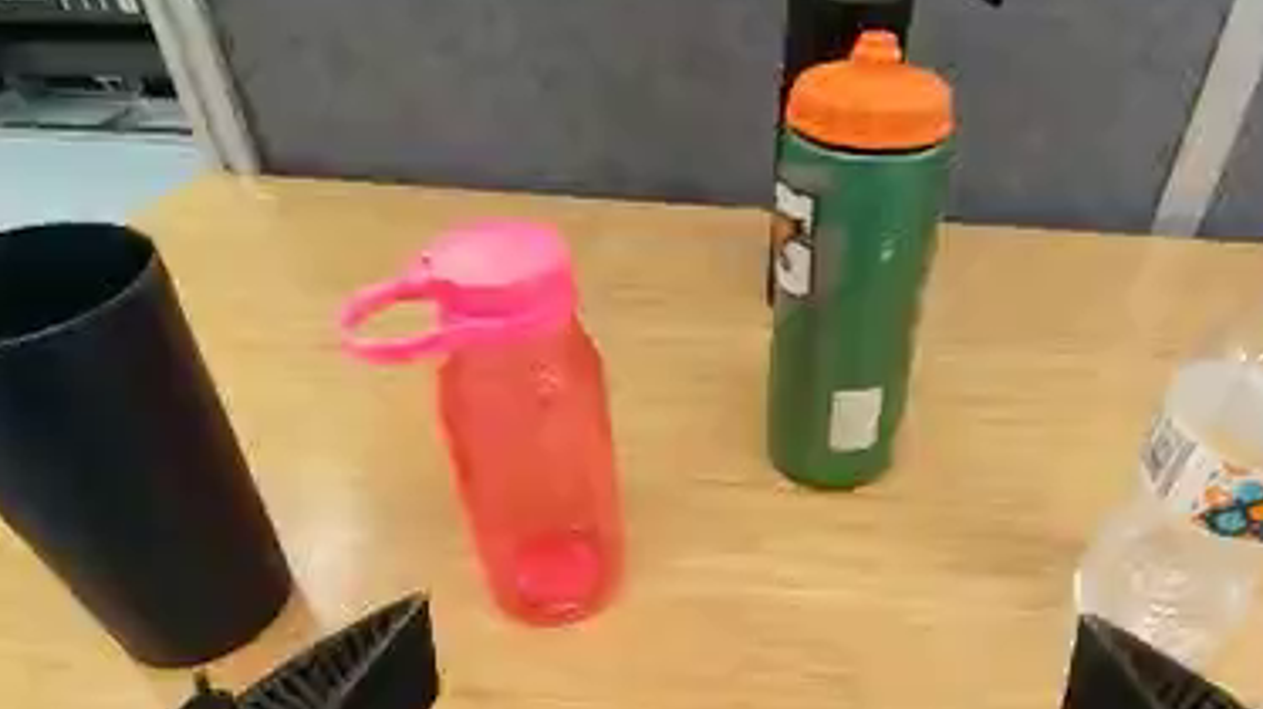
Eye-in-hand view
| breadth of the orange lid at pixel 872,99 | 6.4 cm |
